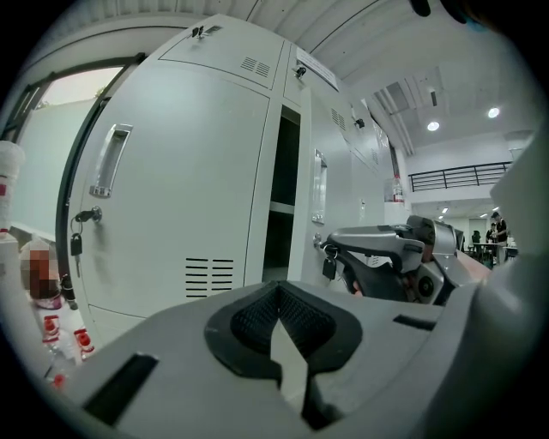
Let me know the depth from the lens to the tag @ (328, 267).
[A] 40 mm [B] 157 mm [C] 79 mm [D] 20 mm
B
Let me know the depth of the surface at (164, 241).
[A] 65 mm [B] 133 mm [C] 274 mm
B
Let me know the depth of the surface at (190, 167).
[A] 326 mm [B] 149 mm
B
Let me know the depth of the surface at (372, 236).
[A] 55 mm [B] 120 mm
B
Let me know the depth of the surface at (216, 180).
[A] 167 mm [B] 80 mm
A
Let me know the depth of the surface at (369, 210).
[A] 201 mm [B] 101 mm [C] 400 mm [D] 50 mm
C
